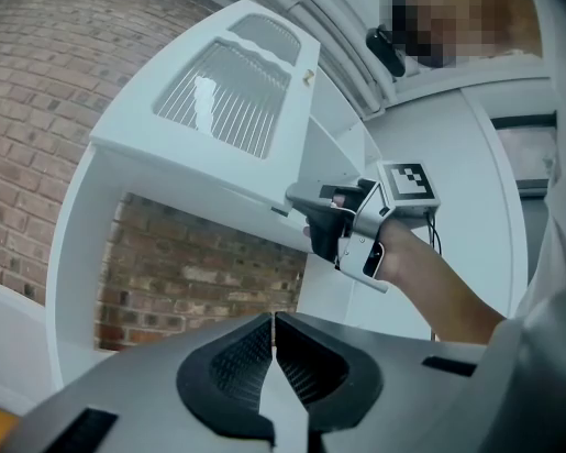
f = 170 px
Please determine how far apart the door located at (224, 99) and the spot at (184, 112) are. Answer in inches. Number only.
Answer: 3.3
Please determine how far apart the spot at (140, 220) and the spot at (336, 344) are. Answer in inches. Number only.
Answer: 21.1
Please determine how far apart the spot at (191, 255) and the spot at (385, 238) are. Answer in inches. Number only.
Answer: 20.3
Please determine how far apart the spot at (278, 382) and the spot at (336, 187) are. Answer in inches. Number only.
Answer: 25.2
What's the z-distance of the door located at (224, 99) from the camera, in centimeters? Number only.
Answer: 24.1
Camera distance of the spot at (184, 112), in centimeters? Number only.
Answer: 19.6
